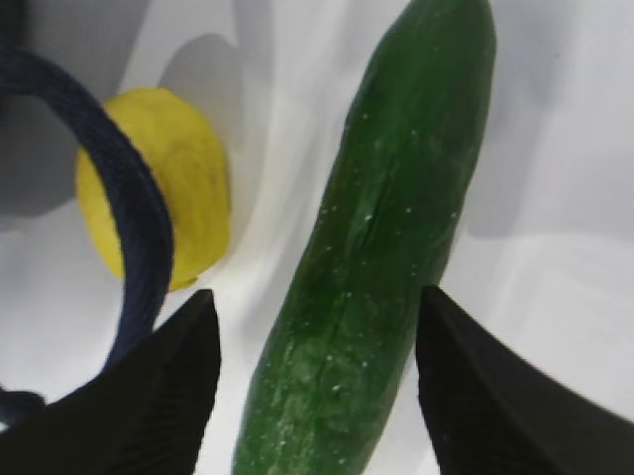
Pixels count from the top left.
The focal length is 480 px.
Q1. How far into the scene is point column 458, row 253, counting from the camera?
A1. Approx. 17.1 cm.

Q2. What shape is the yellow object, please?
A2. Rounded, roughly oval

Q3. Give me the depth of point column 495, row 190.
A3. Approx. 16.6 cm.

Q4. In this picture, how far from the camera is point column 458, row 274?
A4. Approx. 17.1 cm.

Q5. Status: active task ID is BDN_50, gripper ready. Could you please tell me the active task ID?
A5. BDN_50

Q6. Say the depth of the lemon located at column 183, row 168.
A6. Approx. 18.6 cm.

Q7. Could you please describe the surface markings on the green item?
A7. It is dark green with small pale specks scattered over its skin.

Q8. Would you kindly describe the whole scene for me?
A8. A long green cucumber lies on a pale surface, with a yellow lemon to its left. A dark curved strip passes in front of the lemon, and two dark gripper fingers reach in from the bottom of the view.

